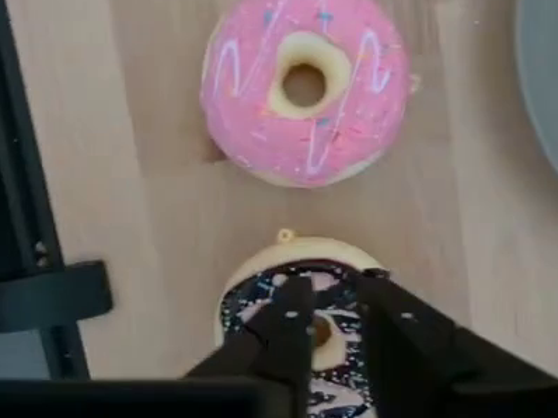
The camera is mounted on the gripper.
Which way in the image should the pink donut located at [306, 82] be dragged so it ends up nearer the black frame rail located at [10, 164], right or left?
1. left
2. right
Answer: 1
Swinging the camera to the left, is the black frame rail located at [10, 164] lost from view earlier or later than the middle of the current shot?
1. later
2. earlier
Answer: 1
